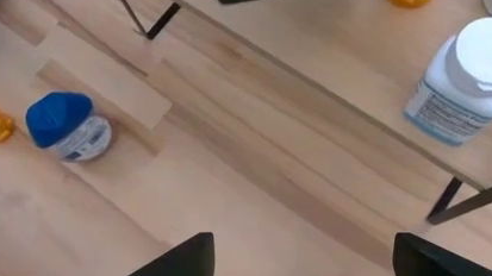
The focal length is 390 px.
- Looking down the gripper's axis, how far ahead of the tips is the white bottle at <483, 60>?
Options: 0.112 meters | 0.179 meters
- 0.112 meters
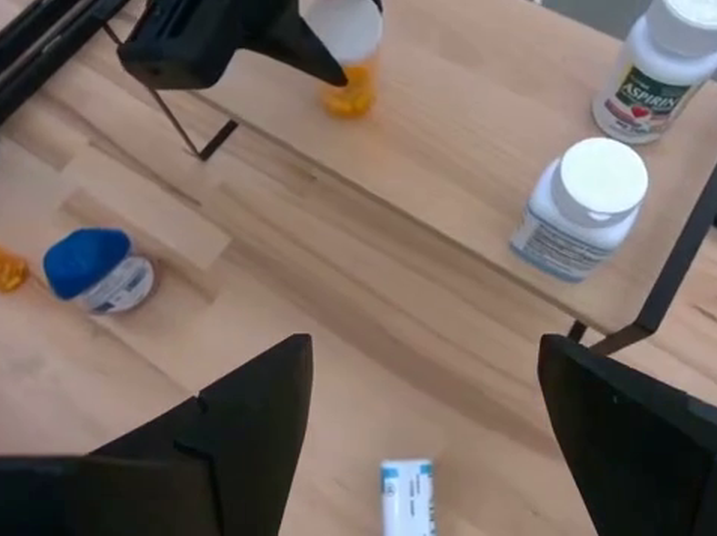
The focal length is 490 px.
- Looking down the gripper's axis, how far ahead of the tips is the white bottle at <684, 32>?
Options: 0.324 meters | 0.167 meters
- 0.167 meters
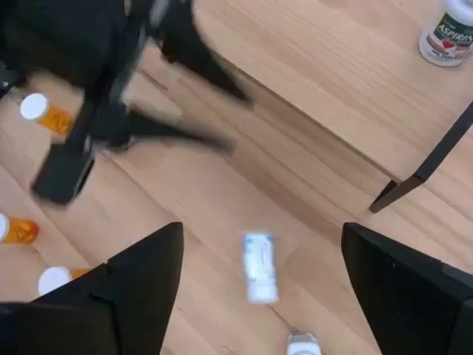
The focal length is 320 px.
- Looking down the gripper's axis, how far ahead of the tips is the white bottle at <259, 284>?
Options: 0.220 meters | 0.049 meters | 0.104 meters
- 0.220 meters
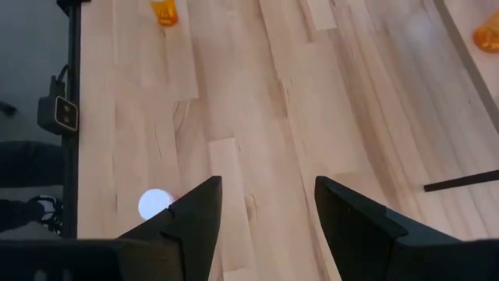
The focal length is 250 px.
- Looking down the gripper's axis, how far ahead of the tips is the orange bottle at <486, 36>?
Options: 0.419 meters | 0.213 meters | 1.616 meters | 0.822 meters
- 0.213 meters
